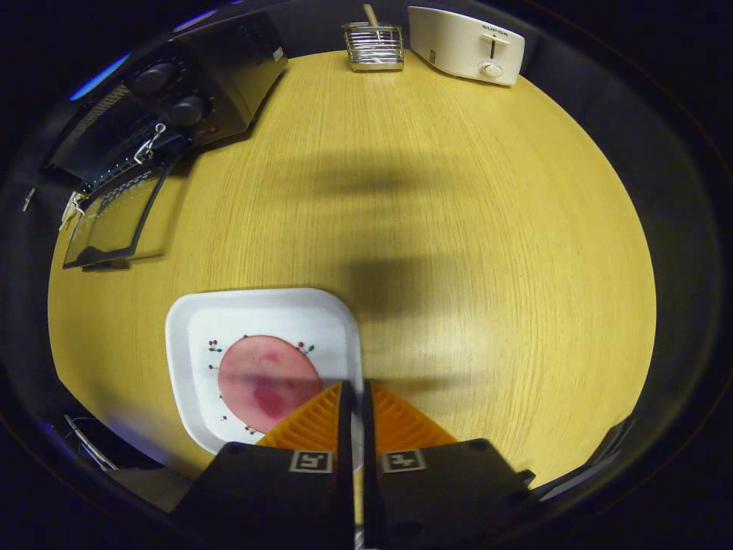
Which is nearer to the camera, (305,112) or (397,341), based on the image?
(397,341)

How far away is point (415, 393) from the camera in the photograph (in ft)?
0.452

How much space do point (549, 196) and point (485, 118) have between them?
0.450ft

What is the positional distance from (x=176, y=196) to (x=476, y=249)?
0.302m

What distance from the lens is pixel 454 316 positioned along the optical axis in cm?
15.0

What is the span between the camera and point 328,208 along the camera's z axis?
17.8 centimetres

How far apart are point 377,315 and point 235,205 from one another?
158 mm

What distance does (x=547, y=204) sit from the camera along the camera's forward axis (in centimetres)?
17.1

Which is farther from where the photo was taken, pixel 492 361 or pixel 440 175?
pixel 440 175

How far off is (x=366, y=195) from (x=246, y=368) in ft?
0.569

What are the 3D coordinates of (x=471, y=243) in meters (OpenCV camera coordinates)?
(0.075, -0.026, 0.162)

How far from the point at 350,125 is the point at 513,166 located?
0.554 ft

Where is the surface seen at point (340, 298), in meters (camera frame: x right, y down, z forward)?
(-0.017, 0.017, 0.159)

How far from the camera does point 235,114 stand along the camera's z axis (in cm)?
16.6

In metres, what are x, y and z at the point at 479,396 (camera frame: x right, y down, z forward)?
(0.077, 0.094, 0.134)

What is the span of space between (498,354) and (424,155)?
0.192 m

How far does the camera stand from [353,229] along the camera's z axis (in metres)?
0.172

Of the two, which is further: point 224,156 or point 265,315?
point 224,156

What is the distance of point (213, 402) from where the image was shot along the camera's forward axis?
0.143 m

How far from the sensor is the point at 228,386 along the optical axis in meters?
0.146

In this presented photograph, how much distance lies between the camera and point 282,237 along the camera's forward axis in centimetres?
17.3
